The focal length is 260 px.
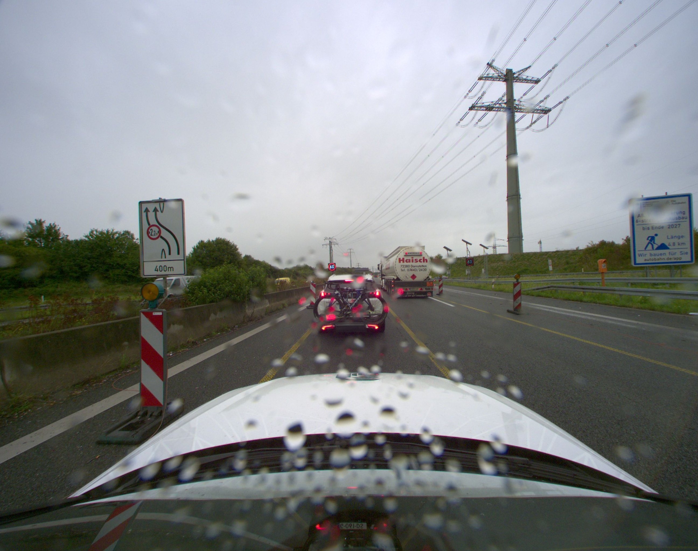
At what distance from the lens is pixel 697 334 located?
19.8 feet

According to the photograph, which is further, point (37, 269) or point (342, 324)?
point (37, 269)

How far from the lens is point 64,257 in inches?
1687

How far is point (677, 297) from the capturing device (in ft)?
31.4

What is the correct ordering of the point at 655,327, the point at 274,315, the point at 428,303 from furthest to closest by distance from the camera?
the point at 428,303, the point at 274,315, the point at 655,327

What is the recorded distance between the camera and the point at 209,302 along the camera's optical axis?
23.5 ft

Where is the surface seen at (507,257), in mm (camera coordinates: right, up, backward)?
(37015, 3934, -63069)

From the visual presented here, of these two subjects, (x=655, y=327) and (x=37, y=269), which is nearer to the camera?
(x=655, y=327)

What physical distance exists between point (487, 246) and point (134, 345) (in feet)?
159

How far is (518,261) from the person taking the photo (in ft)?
194

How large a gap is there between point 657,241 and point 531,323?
1590cm

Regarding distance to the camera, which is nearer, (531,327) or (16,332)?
(16,332)

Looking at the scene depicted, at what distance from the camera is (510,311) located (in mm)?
10098

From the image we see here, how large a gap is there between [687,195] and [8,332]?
28029mm

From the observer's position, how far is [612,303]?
11.8 meters

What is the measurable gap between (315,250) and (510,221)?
8012cm

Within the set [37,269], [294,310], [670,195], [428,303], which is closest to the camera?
[294,310]

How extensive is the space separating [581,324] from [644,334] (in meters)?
1.29

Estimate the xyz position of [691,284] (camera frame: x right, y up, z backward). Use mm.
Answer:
(18708, -556, -14470)

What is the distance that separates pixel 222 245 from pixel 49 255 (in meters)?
29.9

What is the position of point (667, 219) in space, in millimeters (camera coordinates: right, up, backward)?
(19004, 3221, -15800)

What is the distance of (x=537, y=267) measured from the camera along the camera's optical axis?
54.1 m

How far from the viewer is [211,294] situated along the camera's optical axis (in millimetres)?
7895
